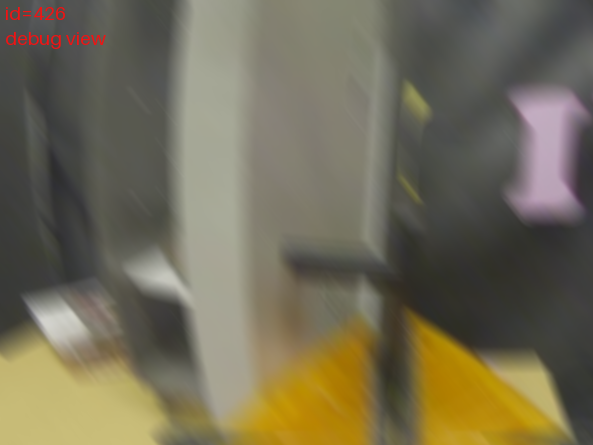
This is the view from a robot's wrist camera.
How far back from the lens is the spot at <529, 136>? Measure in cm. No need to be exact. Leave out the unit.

65

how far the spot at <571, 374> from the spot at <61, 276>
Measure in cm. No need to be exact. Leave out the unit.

124

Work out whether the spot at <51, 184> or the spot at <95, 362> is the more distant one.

spot at <51, 184>

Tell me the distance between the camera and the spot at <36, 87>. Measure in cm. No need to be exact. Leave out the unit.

95

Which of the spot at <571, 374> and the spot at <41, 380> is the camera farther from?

spot at <571, 374>

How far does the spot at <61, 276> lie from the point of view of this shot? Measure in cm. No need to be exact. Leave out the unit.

108

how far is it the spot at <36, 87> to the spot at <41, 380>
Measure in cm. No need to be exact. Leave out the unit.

84

